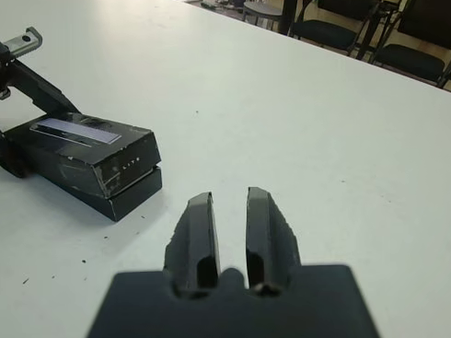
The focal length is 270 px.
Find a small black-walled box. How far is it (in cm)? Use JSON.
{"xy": [102, 160], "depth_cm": 17.3}
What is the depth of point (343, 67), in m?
0.518
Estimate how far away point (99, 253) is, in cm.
18.1
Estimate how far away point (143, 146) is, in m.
0.195
